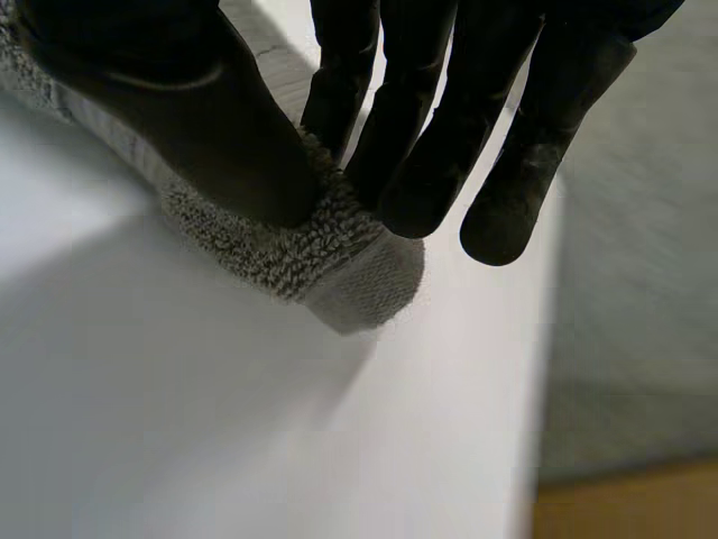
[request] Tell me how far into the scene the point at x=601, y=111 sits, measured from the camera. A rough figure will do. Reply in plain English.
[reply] Along the camera's viewing axis, the point at x=601, y=111 is 57 centimetres out.
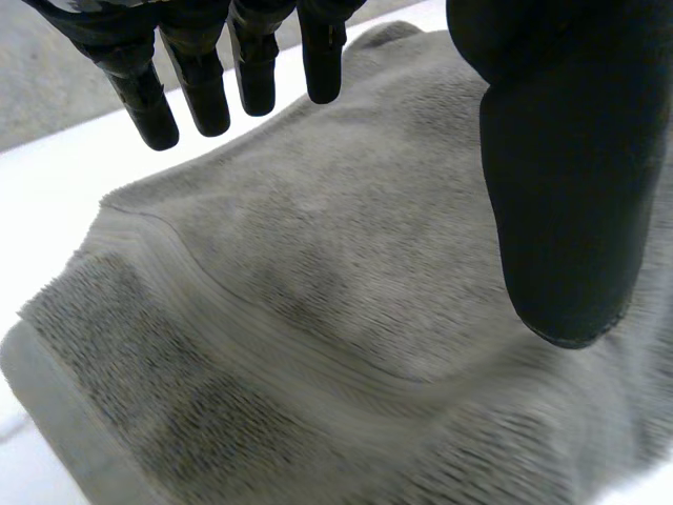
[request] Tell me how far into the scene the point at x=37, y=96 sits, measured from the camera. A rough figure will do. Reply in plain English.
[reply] Along the camera's viewing axis, the point at x=37, y=96 is 60 centimetres out.
